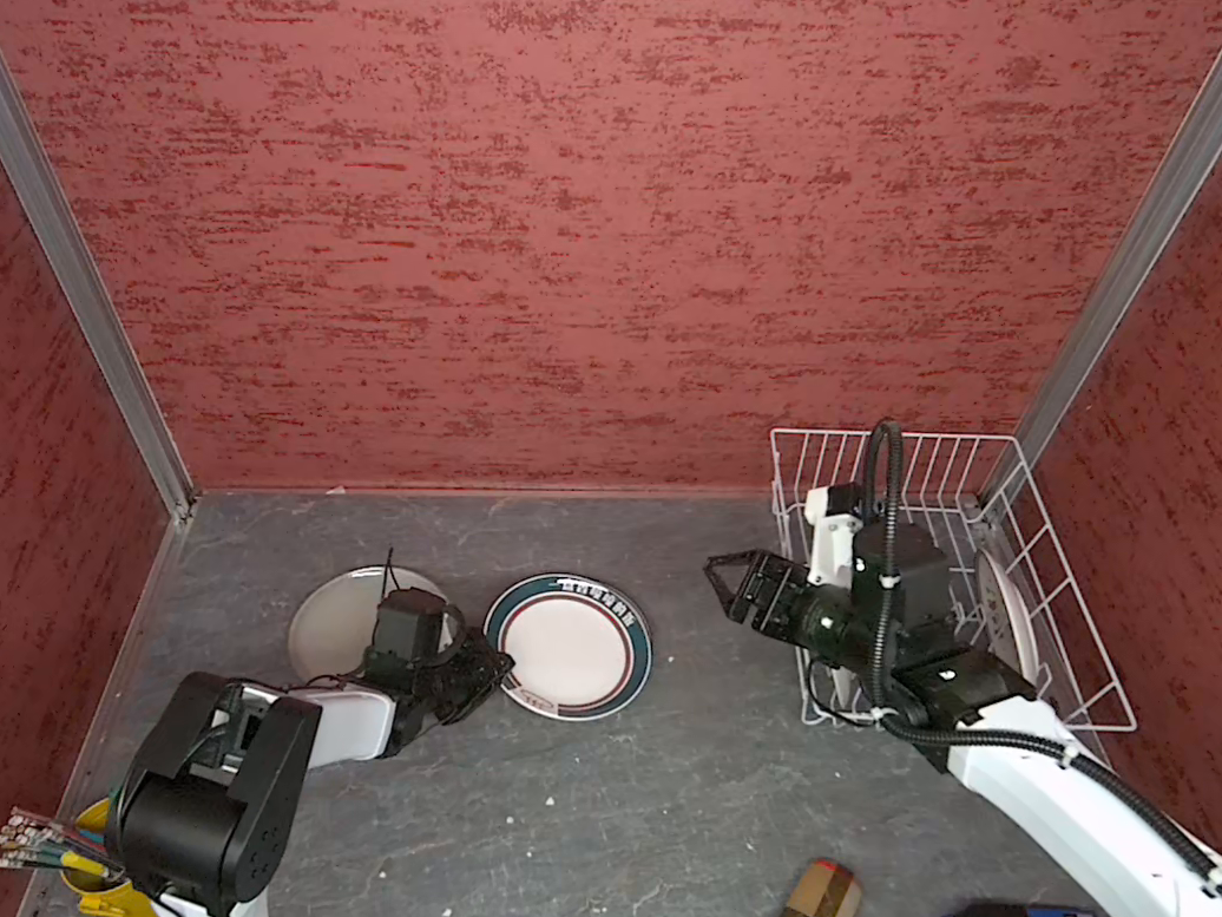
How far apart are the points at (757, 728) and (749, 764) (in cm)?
5.0
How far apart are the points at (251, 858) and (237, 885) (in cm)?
1.7
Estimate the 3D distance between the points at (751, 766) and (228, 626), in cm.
67.3
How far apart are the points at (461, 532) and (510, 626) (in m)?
0.228
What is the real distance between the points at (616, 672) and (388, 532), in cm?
40.6
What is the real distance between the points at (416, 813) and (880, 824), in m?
0.506
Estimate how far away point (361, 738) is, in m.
0.701
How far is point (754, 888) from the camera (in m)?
0.884
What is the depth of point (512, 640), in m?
1.021
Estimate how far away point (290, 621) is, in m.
1.075
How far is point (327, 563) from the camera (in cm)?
116.8
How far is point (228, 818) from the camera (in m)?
0.508
